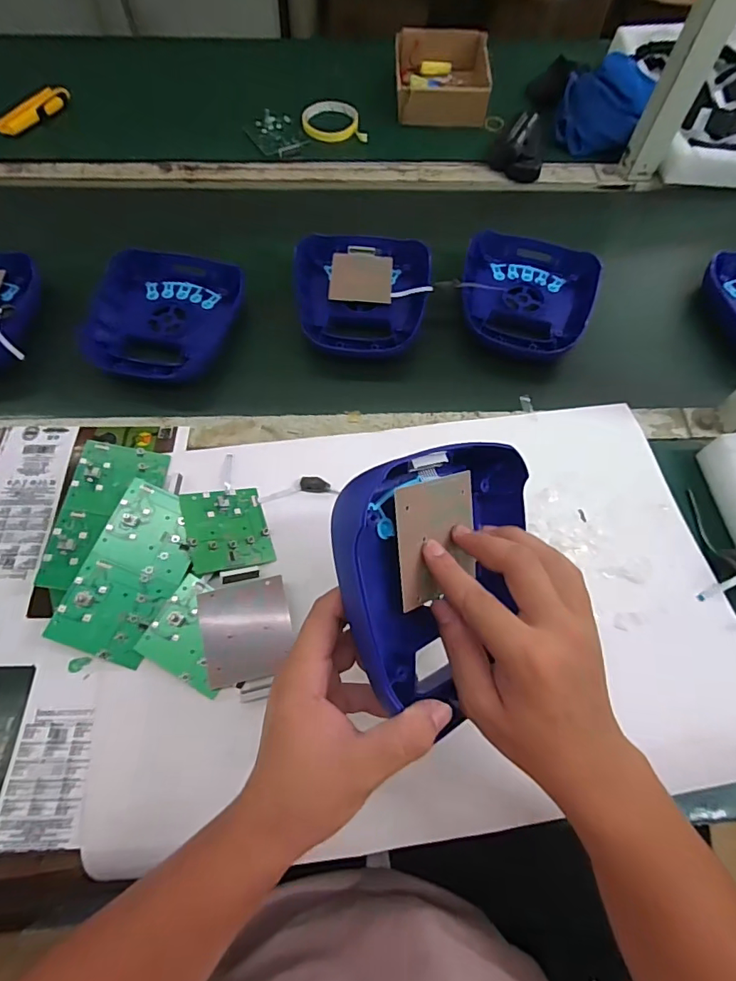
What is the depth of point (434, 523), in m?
0.326
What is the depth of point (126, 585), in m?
0.431
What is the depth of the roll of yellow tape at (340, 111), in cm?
78.1
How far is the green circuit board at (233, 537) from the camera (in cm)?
46.3
